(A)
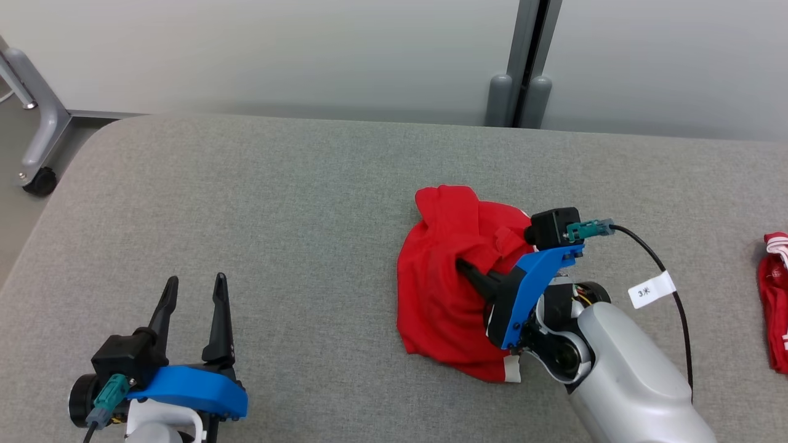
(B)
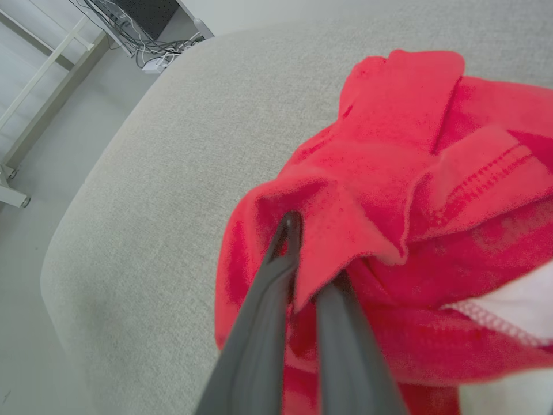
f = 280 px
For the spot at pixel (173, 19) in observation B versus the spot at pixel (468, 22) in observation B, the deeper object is the spot at pixel (173, 19) in observation B.
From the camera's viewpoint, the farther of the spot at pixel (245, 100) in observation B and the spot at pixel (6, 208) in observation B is the spot at pixel (6, 208) in observation B.
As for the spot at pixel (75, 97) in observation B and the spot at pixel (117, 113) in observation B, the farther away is the spot at pixel (75, 97) in observation B.
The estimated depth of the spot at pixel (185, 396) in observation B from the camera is 0.20 m.
